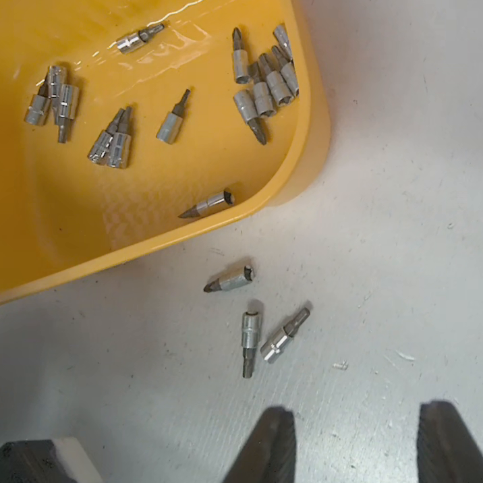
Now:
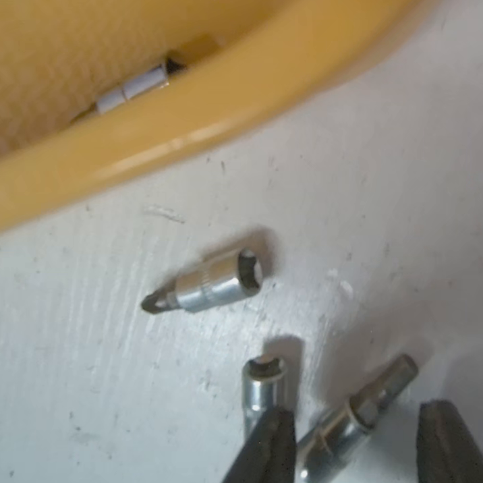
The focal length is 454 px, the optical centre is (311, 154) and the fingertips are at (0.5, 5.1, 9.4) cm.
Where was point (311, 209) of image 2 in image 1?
[273, 250]
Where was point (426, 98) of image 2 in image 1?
[318, 209]
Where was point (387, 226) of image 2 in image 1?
[301, 257]
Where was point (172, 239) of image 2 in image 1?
[217, 262]
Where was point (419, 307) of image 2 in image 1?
[312, 290]
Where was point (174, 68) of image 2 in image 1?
[227, 195]
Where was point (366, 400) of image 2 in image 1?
[289, 325]
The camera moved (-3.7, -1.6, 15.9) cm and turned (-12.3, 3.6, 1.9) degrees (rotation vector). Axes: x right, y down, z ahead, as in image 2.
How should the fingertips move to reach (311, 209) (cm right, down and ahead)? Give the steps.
Match in image 1: (273, 250)
Lens distortion: small
With the camera's turn undone = (273, 250) rotated by (12.3, -3.6, -1.9) degrees = (247, 153)
Shift in x = 247 - 311 = -64 px
Pixels from centre = 247 - 311 = -64 px
Depth = (focal length * move right - pixels from centre * move ahead) / shift = (454 * (-3.7) - (-64) * 15.9) / (-64) = (-1679.8 - (-1017.6)) / (-64) = -662.2 / (-64) = 10.3 cm
Right of the camera = (x - centre x) * depth / focal length = (311 - 311) * 10.3 / 454 = 0.0 cm
Down from the camera = (y - centre y) * depth / focal length = (209 - 154) * 10.3 / 454 = 1.2 cm
Offset = (right, down, depth) - fingertips = (0.0, 1.2, 10.3) - (0.5, 5.1, 9.4) = (-0.5, -3.9, 0.9) cm
Between the fingers? no
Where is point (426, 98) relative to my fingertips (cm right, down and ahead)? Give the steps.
Match in image 1: (318, 209)
Lens distortion: small
With the camera's turn undone = (318, 209) rotated by (12.3, -3.6, -1.9) degrees = (290, 111)
Shift in x = 290 - 426 = -136 px
Pixels from centre = 290 - 311 = -21 px
Depth = (focal length * move right - pixels from centre * move ahead) / shift = (454 * (-3.7) - (-21) * 15.9) / (-136) = (-1679.8 - (-333.9)) / (-136) = -1345.9 / (-136) = 9.9 cm
Right of the camera = (x - centre x) * depth / focal length = (426 - 311) * 9.9 / 454 = 2.5 cm
Down from the camera = (y - centre y) * depth / focal length = (98 - 154) * 9.9 / 454 = -1.2 cm
Offset = (right, down, depth) - fingertips = (2.5, -1.2, 9.9) - (0.5, 5.1, 9.4) = (2.0, -6.3, 0.5) cm
Between the fingers? no
